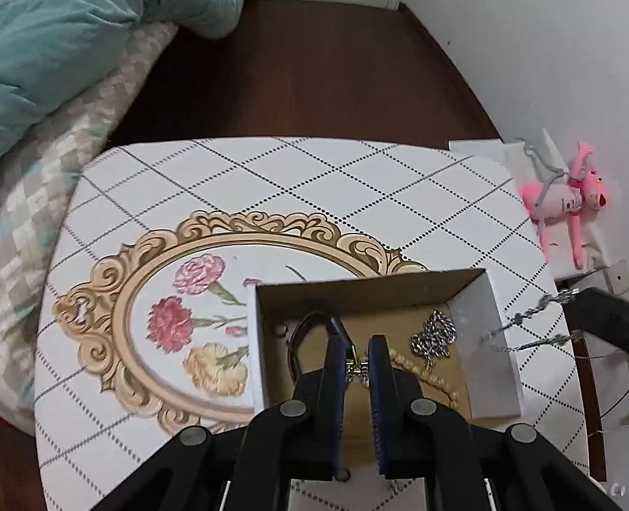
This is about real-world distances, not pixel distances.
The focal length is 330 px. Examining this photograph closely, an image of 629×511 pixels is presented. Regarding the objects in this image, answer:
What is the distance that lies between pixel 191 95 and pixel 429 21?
1343mm

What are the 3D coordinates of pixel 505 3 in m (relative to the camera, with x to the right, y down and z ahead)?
(0.674, -0.964, 0.779)

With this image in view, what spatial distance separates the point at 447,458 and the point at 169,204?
1.067ft

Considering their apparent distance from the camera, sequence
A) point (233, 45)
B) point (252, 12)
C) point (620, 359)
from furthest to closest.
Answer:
point (252, 12), point (233, 45), point (620, 359)

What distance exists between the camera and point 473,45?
106.3 centimetres

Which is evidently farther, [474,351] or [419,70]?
[419,70]

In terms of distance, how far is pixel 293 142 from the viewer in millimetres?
364

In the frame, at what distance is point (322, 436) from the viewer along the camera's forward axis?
0.245 feet

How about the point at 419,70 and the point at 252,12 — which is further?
the point at 252,12

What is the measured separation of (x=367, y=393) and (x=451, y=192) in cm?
25.1

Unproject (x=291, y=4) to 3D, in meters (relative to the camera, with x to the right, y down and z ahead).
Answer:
(-0.197, -1.550, 1.569)

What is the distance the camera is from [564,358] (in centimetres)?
26.8

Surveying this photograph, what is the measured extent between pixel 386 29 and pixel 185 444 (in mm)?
2014

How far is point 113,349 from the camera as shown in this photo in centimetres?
23.9

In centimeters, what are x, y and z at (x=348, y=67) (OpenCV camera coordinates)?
(12.3, -80.9, 122.7)

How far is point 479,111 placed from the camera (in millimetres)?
1112

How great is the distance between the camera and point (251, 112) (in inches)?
40.50

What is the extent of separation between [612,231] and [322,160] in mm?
769

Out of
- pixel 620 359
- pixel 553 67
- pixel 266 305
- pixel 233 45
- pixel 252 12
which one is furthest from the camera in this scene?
pixel 252 12

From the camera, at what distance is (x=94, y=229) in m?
0.289

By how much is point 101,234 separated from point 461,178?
1.387 feet

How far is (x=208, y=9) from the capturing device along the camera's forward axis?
2.081 ft

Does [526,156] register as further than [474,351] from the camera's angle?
Yes
